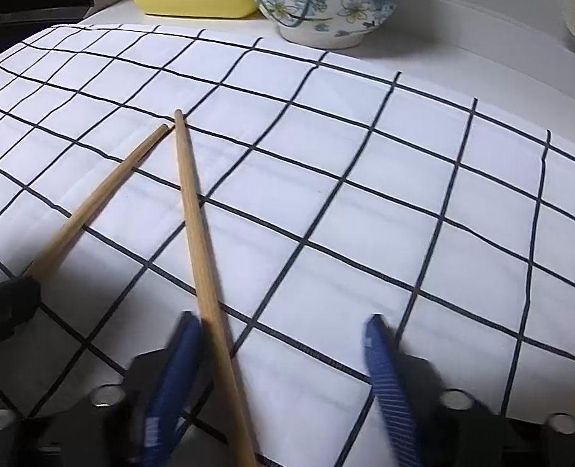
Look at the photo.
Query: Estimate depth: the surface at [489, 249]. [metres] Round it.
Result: 0.15 m
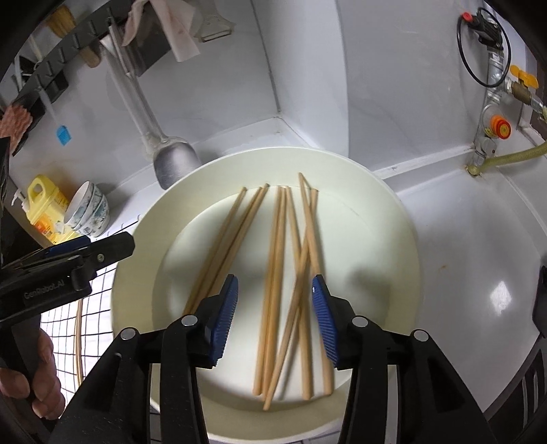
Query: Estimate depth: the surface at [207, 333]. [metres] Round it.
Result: 0.07 m
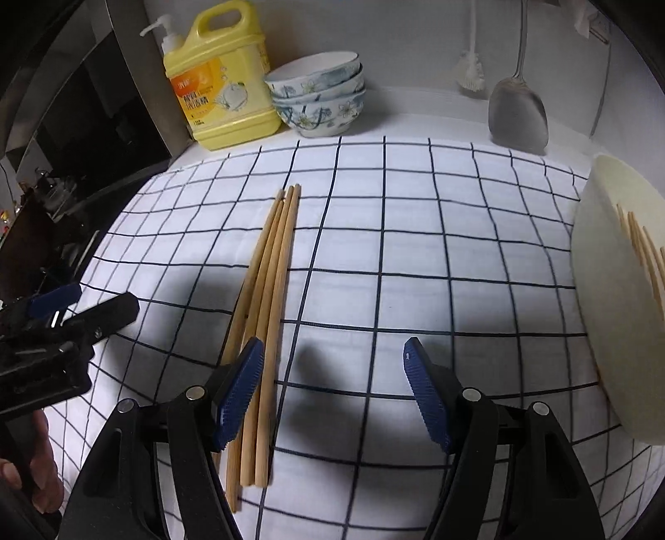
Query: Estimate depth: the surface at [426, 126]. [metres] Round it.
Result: 0.28 m
